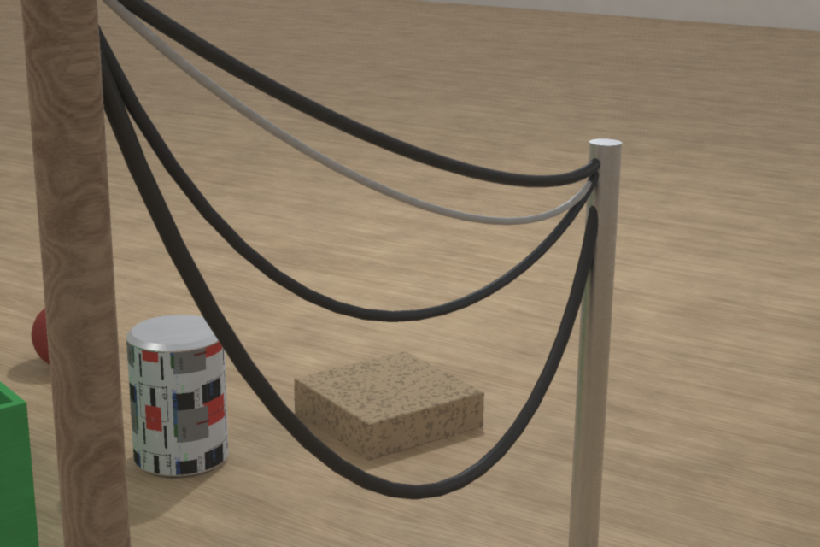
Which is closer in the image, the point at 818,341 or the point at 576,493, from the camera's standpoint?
the point at 576,493

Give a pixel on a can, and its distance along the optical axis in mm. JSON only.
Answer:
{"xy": [177, 397], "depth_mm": 978}

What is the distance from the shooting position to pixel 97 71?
445mm

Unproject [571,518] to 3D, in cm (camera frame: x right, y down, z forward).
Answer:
(9.5, 14.4, 77.0)

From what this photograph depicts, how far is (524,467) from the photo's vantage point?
1027 millimetres

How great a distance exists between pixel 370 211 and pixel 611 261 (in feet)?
3.482

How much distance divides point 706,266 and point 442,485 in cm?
95.1

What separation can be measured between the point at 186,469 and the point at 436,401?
8.28 inches

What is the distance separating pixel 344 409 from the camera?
105.2 centimetres

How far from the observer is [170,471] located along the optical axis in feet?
3.268

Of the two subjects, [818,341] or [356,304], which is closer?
[818,341]

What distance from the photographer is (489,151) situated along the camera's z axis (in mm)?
2129

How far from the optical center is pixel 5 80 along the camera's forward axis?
2748 millimetres

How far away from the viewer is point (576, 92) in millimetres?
2674

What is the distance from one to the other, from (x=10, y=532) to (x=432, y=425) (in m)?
0.353

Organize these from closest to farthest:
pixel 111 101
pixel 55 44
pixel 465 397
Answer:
pixel 55 44, pixel 111 101, pixel 465 397

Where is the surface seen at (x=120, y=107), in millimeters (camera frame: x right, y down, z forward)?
(-103, -59, 464)

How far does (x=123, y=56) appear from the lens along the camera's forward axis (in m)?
3.089
